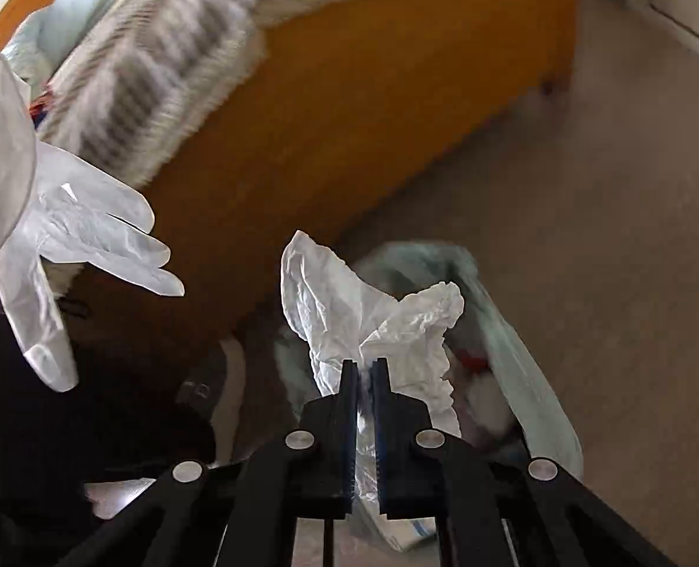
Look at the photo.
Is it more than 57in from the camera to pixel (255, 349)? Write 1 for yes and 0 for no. 0
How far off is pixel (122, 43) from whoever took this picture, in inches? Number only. 8.7
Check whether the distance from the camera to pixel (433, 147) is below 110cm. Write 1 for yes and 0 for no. 1
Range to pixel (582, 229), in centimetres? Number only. 46.9
